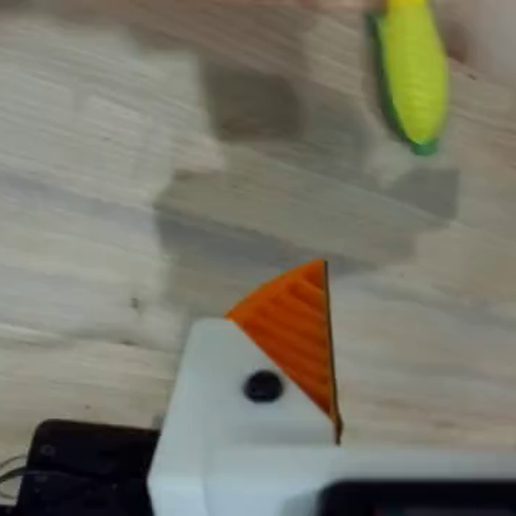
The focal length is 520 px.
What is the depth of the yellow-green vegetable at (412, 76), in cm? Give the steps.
Real span ≈ 4.4 cm
Edge pixels: (375, 83), (447, 71)
Span in pixels = √((447 - 375)² + (83 - 71)²) = 73 px
Distance from the camera = focal length × real span / span in pixels = 520 × 4.4 / 73 = 31.3 cm
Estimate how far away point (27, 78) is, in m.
0.258
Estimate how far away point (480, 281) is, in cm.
38.6
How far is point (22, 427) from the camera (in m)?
0.323
